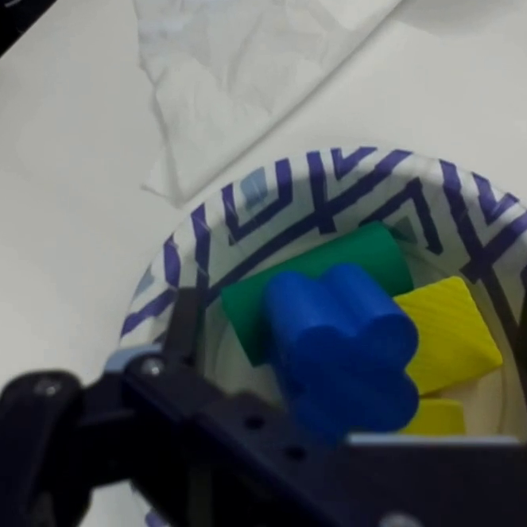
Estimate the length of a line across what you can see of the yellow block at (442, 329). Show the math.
True size ≈ 3.1 cm
Edges: (427, 285), (460, 382)
Size in pixels = √((460 − 427)² + (382 − 285)²) = 102 px
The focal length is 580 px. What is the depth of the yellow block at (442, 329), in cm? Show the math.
Depth = focal length × true size / size in pixels = 580 × 3.1 / 102 = 17.6 cm
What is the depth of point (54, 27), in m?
0.294
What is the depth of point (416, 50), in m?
0.258
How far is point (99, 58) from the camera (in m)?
0.284
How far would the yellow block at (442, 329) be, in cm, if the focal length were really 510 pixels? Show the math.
Depth = focal length × true size / size in pixels = 510 × 3.1 / 102 = 15.5 cm
